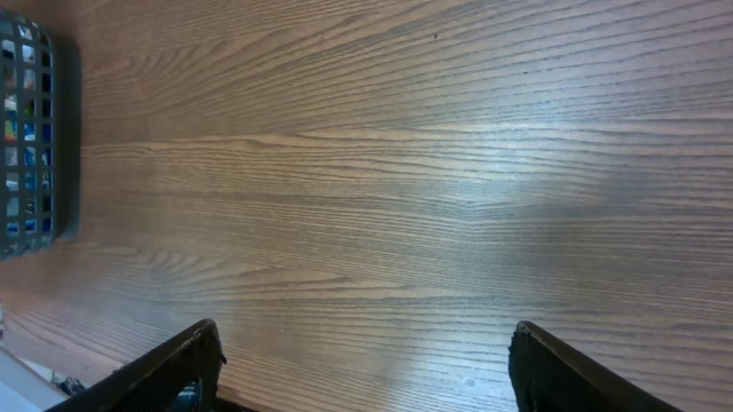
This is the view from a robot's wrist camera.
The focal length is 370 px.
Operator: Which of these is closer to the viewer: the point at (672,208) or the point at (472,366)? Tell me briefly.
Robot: The point at (672,208) is nearer the lens.
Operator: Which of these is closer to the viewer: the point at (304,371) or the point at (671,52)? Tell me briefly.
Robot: The point at (671,52) is nearer the lens.
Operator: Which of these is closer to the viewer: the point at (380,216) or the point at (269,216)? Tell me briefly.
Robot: The point at (380,216) is nearer the lens.
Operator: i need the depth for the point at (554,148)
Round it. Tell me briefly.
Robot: Looks like 33 centimetres.
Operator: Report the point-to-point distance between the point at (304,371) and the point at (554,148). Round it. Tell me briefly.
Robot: 38 centimetres or so.
